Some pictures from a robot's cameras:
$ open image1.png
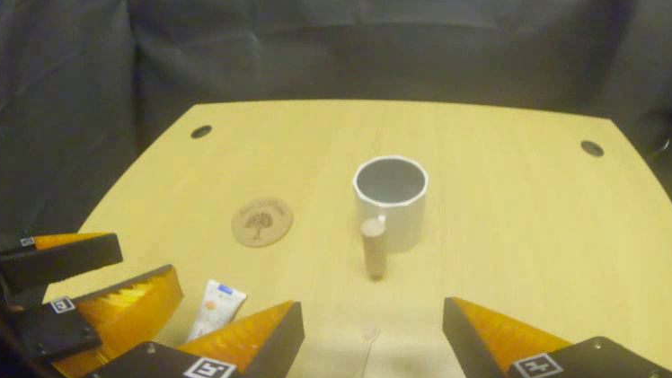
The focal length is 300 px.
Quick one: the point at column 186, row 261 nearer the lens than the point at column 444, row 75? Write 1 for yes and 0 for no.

1

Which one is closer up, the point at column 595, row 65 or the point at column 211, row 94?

the point at column 595, row 65

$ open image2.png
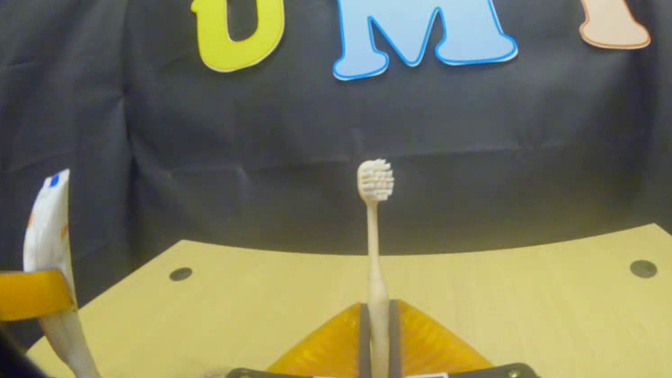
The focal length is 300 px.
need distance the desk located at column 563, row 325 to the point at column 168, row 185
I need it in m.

0.970 meters

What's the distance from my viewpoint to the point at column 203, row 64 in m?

0.657 meters

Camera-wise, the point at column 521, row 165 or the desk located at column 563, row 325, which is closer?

the desk located at column 563, row 325

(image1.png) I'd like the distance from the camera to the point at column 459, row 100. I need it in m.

0.624 meters

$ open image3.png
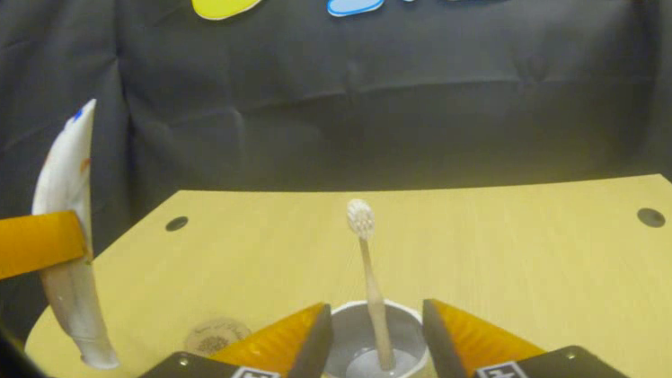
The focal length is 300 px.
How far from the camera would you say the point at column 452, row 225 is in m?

0.381 meters

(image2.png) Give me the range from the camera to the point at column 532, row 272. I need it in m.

0.363 meters

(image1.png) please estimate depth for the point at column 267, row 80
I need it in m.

0.755 meters

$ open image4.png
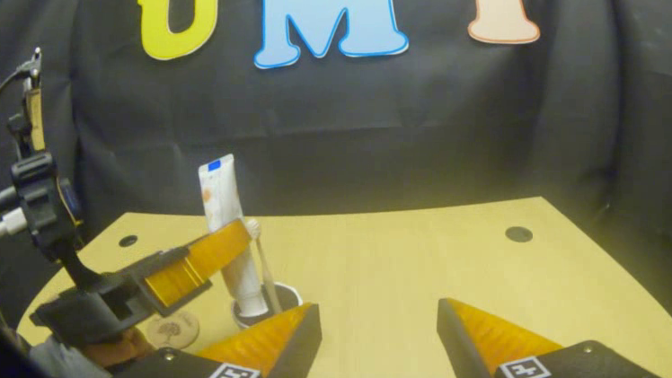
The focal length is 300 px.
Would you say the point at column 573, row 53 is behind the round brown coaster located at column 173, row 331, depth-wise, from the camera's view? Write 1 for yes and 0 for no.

1

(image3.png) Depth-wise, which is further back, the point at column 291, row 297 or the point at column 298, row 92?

the point at column 298, row 92

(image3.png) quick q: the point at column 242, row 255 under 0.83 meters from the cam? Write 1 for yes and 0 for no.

1

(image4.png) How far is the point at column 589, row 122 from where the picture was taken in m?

0.486 meters

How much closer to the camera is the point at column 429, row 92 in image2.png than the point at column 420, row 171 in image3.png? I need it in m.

0.075 meters

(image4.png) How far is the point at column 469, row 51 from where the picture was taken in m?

0.505 meters

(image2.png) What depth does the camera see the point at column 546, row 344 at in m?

0.221 meters

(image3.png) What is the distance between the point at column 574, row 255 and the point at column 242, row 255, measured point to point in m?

0.445 meters

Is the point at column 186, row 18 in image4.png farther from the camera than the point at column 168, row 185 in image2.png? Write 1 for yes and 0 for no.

0

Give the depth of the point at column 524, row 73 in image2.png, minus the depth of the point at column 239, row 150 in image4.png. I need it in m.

-0.306 meters

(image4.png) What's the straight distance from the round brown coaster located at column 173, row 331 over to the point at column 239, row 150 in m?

0.510 meters

